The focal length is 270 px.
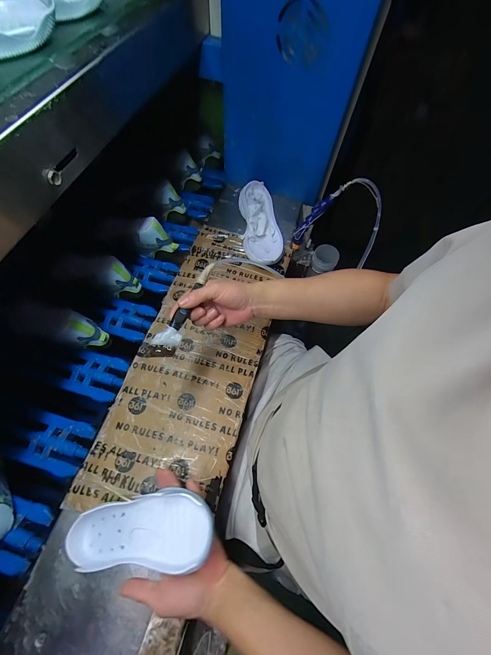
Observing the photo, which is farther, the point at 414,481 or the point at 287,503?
the point at 287,503

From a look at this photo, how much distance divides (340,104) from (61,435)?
1112mm

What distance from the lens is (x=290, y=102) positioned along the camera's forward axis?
0.734 metres

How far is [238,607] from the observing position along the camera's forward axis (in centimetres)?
33.4

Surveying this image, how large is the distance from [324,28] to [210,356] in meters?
0.642

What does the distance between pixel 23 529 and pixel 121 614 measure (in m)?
0.217

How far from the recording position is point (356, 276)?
436 mm

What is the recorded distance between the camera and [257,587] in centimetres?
35.3

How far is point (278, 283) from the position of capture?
1.396ft

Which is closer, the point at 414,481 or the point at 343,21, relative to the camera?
the point at 414,481

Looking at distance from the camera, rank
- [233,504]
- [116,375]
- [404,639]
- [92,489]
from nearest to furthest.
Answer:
[404,639] < [92,489] < [233,504] < [116,375]

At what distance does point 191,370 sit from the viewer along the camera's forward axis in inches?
21.47

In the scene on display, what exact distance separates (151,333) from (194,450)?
0.253 meters

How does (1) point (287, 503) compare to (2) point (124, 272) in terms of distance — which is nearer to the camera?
(1) point (287, 503)

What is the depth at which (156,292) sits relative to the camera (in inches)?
26.67

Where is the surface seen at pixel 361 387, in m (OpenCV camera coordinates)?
(0.099, 0.051, 0.230)

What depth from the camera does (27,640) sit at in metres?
0.370

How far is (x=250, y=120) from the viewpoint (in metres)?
0.826

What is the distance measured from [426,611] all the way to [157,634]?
43.1cm

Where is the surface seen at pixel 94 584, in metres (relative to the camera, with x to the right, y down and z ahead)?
(-0.225, 0.383, 0.401)

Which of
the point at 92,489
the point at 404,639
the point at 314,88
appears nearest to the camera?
the point at 404,639

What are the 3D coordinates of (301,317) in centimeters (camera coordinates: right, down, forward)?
(9.5, -1.8, 45.4)

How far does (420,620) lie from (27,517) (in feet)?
1.948
